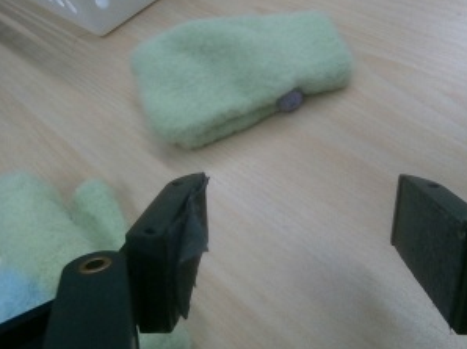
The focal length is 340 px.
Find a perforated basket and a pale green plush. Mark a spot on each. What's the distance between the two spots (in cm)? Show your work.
Perforated basket: at (97, 7), depth ~ 21.9 cm
Pale green plush: at (215, 68), depth ~ 17.3 cm
Gap in the image plane ~ 10.0 cm
Depth gap = 21.9 - 17.3 = 4.6 cm
Distance = sqrt(gap in the image plane**2 + depth gap**2) = sqrt(10.0**2 + 4.6**2) = 11.0 cm
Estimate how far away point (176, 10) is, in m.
0.244
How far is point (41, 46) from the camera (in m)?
0.238
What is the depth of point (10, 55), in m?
0.237
